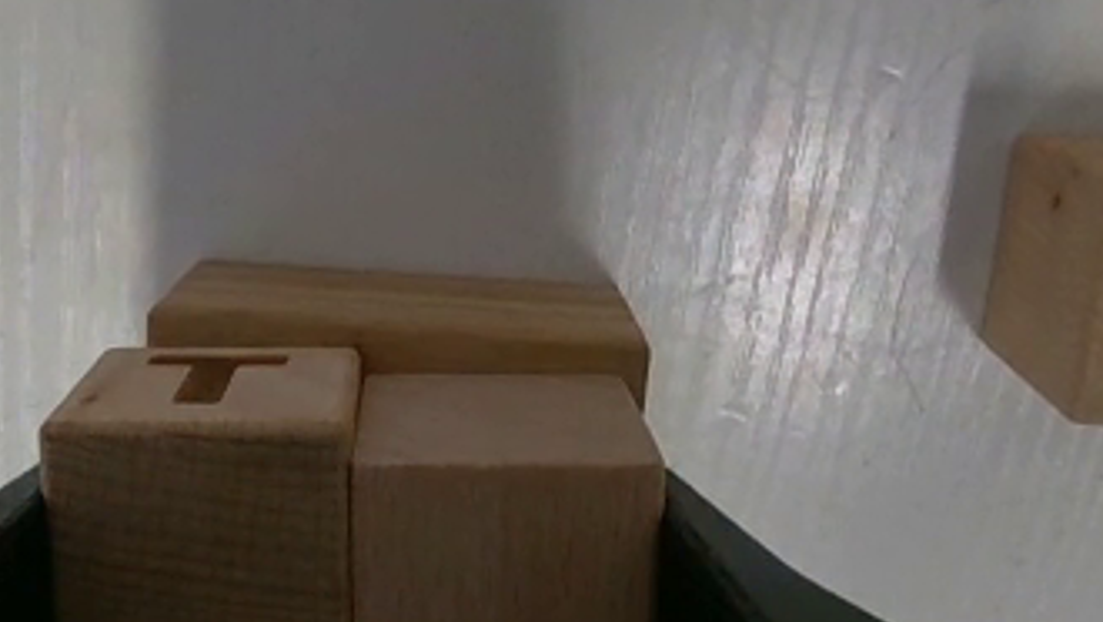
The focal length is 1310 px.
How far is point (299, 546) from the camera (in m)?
0.13
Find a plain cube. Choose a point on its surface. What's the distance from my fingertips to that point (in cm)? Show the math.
Where the fingertips would meet: pixel (361, 488), depth ≈ 14.9 cm
Plain cube: pixel (503, 489), depth ≈ 12.5 cm
Ahead = object depth - fingertip depth = 12.5 - 14.9 = -2.4 cm
Right of the fingertips ≈ 1.4 cm
Down from the fingertips ≈ -0.3 cm
Distance = sqrt(ahead^2 + right^2 + down^2) = sqrt((-2.4)^2 + 1.4^2 + (-0.3)^2) = 2.8 cm
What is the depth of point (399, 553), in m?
0.13
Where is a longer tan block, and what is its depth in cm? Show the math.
Position in the image: (406, 322)
Opposite edges: (167, 297), (646, 345)
Apparent size = sqrt((646 - 167)^2 + (345 - 297)^2) = 481 px
Actual size ≈ 5.9 cm
Depth = focal length * actual size / apparent size = 1310 * 5.9 / 481 = 16.1 cm
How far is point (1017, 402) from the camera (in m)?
0.18
